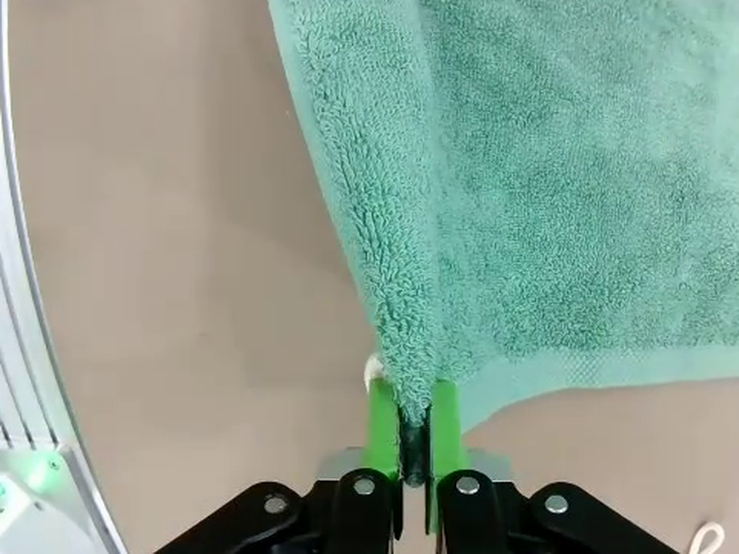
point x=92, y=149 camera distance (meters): 0.220
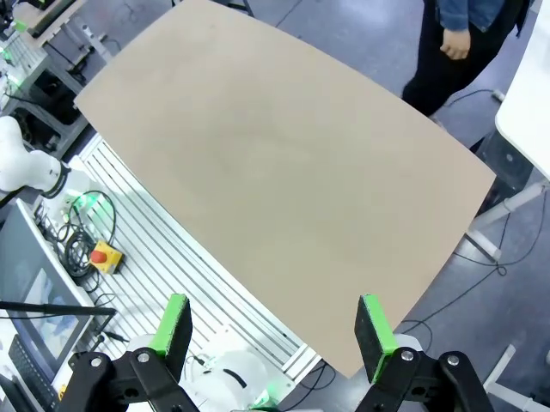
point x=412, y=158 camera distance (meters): 0.680
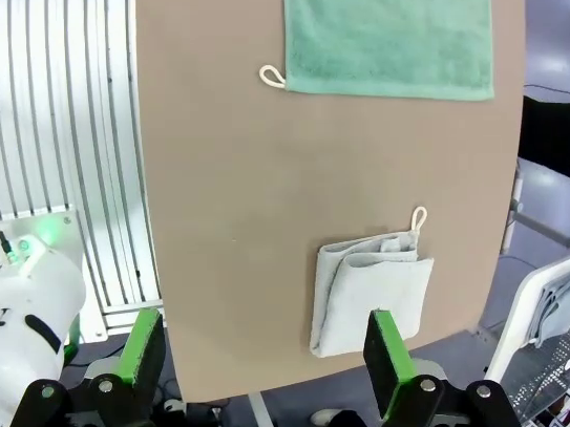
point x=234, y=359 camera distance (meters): 0.526
